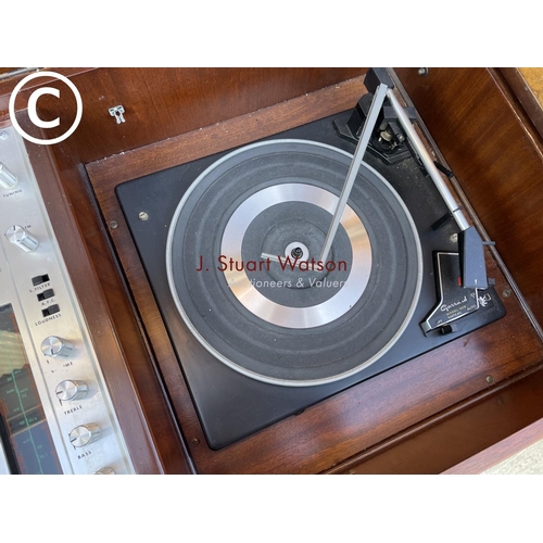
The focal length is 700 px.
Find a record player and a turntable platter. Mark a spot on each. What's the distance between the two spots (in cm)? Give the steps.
Record player: pixel (307, 264), depth ≈ 73.0 cm
Turntable platter: pixel (283, 270), depth ≈ 72.9 cm
Offset across the image ≈ 2.6 cm
Depth offset = 73.0 - 72.9 = 0.1 cm
Total distance = √(offset across the image² + depth offset²) = √(2.6² + 0.1²) = 2.6 cm
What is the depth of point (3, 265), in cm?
61.4
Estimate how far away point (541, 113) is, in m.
0.679
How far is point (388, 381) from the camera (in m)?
0.743
